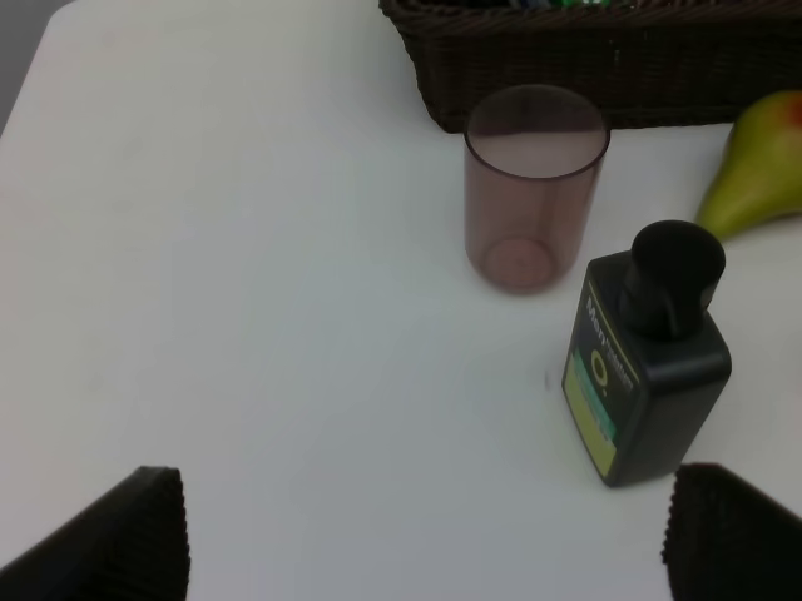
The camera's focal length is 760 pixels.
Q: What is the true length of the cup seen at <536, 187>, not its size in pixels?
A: 10.5 cm
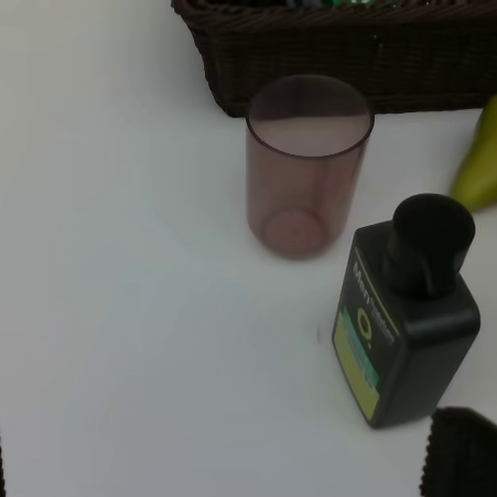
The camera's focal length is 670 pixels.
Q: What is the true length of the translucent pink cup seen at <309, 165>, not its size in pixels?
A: 10.6 cm
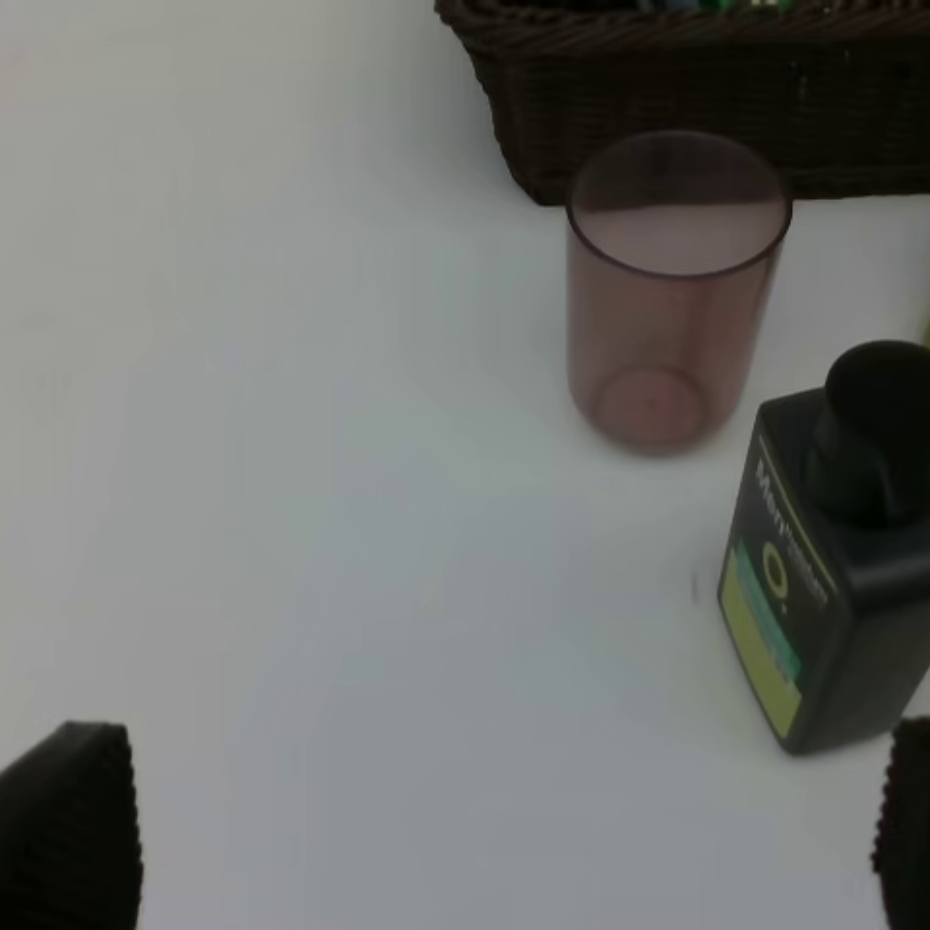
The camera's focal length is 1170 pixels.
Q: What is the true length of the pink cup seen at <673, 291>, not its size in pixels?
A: 10.4 cm
